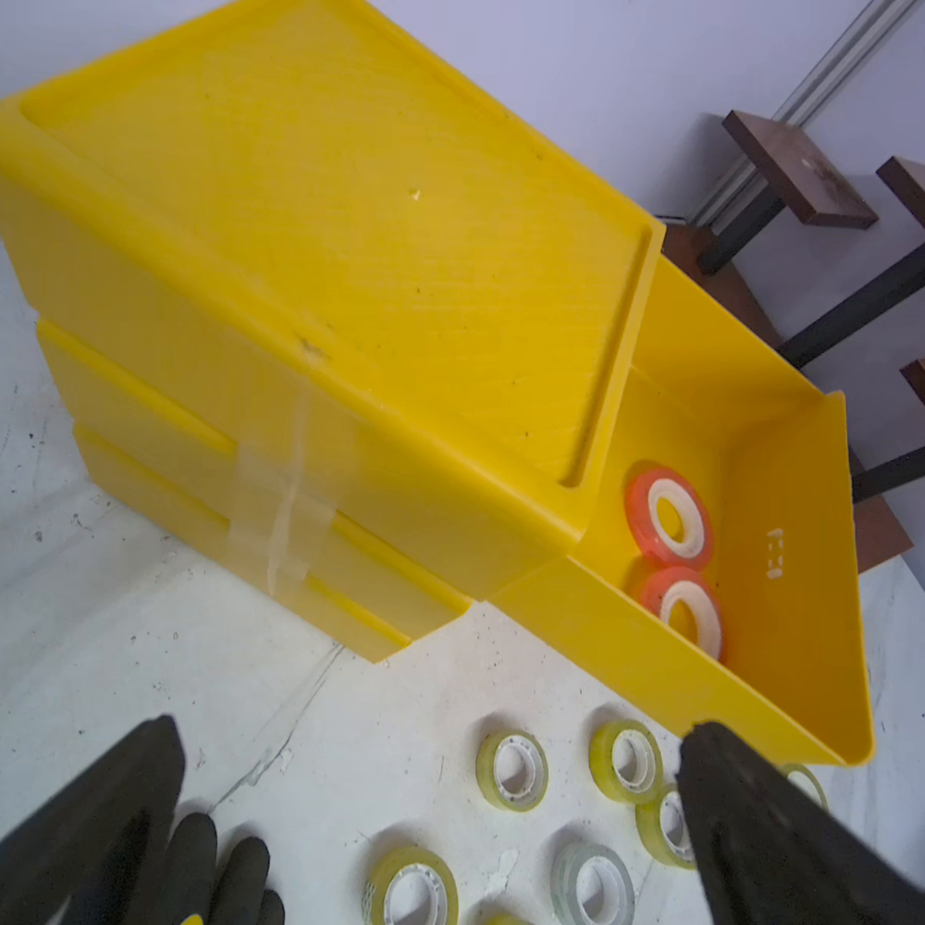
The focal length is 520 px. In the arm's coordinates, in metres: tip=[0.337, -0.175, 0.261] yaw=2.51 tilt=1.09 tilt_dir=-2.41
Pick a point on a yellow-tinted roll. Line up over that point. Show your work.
Yellow-tinted roll: pixel (405, 863)
Going straight down, the gripper lands at: (275, 798)
Error right in the picture: about 0.071 m
Error up in the picture: about -0.027 m
Picture right, in the arm's axes = (cos(yaw), sin(yaw)) = (cos(2.51), sin(2.51)) = (-0.807, 0.590)
Picture up, in the arm's axes = (-sin(yaw), cos(yaw)) = (-0.590, -0.807)
Move = error right * picture right + error up * picture up = 0.071 * (-0.807, 0.590) + (-0.027) * (-0.590, -0.807) = (-0.041, 0.064) m
Goal = tip + move = (0.337, -0.175) + (-0.041, 0.064) = (0.296, -0.111) m
Length of the move = sqrt((-0.041)^2 + 0.064^2) = 0.076 m
Lined up before the move (within 0.02 m)? 0.076 >= 0.02, so no
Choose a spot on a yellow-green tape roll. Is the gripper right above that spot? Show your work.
Yellow-green tape roll: pixel (627, 770)
Going straight down, the gripper lands at: (275, 798)
Error right in the picture: about 0.236 m
Error up in the picture: about 0.016 m
Picture right, in the arm's axes = (cos(yaw), sin(yaw)) = (cos(2.51), sin(2.51)) = (-0.807, 0.590)
Picture up, in the arm's axes = (-sin(yaw), cos(yaw)) = (-0.590, -0.807)
Move = error right * picture right + error up * picture up = 0.236 * (-0.807, 0.590) + 0.016 * (-0.590, -0.807) = (-0.200, 0.126) m
Goal = tip + move = (0.337, -0.175) + (-0.200, 0.126) = (0.137, -0.049) m
Length of the move = sqrt((-0.200)^2 + 0.126^2) = 0.236 m
Lined up (within 0.02 m)? 0.236 >= 0.02, so no
